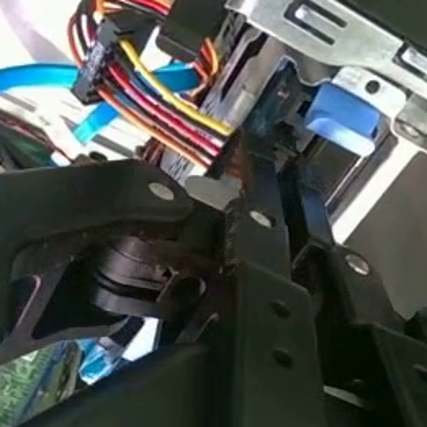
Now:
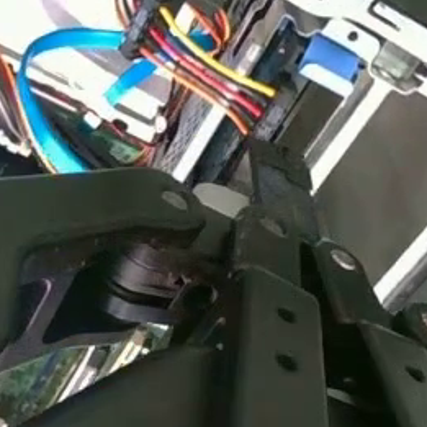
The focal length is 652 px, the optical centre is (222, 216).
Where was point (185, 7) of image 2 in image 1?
[152, 45]
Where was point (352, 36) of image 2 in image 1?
[372, 87]
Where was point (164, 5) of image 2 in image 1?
[125, 39]
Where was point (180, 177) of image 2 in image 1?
hidden
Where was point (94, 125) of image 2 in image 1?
[63, 164]
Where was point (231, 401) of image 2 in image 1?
on the gripper
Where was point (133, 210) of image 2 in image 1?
on the gripper
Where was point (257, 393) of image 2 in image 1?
on the gripper
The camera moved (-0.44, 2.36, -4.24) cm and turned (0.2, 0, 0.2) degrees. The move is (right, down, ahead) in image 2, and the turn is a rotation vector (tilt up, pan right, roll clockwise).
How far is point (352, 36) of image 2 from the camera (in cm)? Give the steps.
In image 1: (372, 87)
Lens distortion: small
Without the rotation = (372, 87) rotated by (-0.2, 0, -0.2) degrees = (371, 89)
Parallax in y = 89 - 36 = 53 px
Pixels from centre = 89 - 216 = -127 px
Depth = (focal length * move down - pixels from centre * move ahead) / parallax = (652 * 2.36 - (-127) * (-4.24)) / 53 = (1538.72 - 538.48) / 53 = 1000.24 / 53 = 18.9 cm
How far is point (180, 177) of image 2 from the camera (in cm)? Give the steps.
In image 1: hidden, so can't triangulate
Depth by eye: about 22.5 cm
